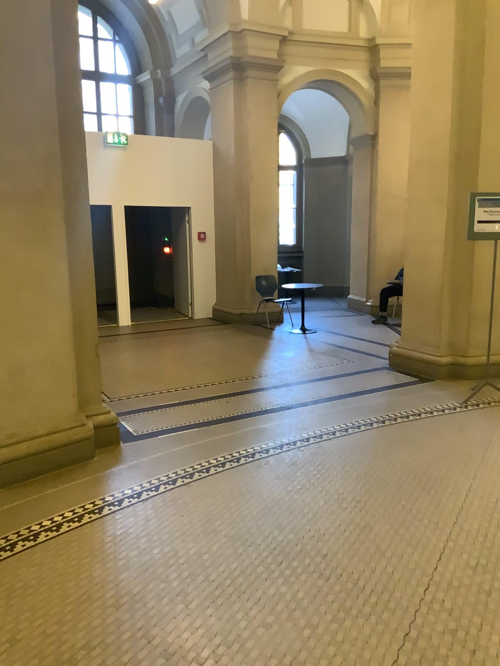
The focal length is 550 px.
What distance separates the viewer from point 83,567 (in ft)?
8.30

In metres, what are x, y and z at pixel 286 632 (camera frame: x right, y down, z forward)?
(0.14, 1.18, 2.12)

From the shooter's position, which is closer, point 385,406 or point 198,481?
point 198,481

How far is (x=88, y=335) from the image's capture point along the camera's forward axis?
387 cm

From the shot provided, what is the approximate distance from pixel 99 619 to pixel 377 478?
1.84 m

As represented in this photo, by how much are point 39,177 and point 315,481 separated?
252 centimetres

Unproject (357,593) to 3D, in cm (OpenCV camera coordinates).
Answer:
(46, 113, 233)

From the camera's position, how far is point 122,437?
4.10m

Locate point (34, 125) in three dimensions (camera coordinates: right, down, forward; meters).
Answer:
(-1.30, -1.21, 3.33)

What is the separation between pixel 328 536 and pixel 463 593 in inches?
26.6

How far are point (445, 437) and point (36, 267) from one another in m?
3.06

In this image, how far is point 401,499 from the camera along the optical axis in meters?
3.12

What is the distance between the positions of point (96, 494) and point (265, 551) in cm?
114

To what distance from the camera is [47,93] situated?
3361 millimetres

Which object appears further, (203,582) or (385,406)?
(385,406)

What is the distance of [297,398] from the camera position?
4.95 meters

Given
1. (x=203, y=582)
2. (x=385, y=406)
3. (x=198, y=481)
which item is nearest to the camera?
(x=203, y=582)

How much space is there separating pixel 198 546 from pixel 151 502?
54 cm

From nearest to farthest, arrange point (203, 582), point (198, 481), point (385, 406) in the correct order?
point (203, 582) < point (198, 481) < point (385, 406)

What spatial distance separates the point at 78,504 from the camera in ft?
10.2

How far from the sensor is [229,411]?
466 cm

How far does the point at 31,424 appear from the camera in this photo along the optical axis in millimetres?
3537
